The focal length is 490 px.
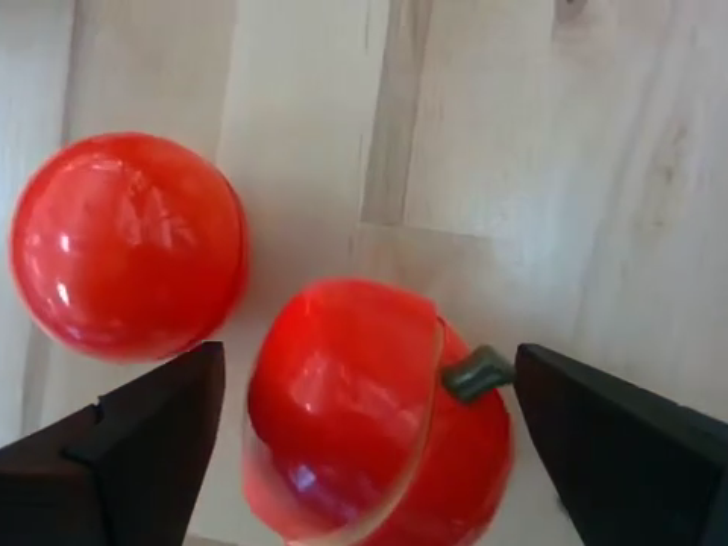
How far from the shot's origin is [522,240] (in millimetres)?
136

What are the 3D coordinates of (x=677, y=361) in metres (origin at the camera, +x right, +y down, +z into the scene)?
(0.081, 0.023, 0.133)

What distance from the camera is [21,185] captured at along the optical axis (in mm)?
143

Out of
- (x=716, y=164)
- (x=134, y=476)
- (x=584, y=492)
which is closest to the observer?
(x=134, y=476)

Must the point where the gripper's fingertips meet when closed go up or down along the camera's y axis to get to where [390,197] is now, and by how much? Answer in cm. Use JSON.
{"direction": "up", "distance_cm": 4.1}

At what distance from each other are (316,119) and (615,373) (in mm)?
107

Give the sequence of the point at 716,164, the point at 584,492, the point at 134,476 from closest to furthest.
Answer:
the point at 134,476, the point at 584,492, the point at 716,164

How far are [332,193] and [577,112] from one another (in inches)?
2.72

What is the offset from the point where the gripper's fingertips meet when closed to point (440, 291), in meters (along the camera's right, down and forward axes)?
(0.019, -0.015, 0.027)

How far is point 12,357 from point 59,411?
0.023 meters

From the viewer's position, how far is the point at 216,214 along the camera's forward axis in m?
0.107

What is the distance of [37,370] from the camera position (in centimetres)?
14.2

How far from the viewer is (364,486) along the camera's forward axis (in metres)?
0.089

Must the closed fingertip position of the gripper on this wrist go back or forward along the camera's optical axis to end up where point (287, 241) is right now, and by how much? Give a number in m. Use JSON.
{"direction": "forward", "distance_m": 0.029}

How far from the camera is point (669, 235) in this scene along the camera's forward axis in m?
0.134

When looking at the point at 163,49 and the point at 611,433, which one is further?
the point at 163,49

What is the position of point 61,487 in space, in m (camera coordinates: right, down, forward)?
(-0.032, 0.023, 0.049)

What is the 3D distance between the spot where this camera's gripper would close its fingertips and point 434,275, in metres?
0.038

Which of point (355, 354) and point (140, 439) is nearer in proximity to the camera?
point (140, 439)

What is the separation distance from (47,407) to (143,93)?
100 mm

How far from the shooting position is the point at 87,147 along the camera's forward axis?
10.1 cm

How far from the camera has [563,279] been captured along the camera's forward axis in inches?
5.33

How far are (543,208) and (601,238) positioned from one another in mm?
17

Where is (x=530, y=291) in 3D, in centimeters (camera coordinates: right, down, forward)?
(4.4, 0.5, 13.6)

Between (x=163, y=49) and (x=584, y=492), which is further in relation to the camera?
(x=163, y=49)

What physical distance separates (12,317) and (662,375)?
0.187m

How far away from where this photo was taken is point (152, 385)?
0.078m
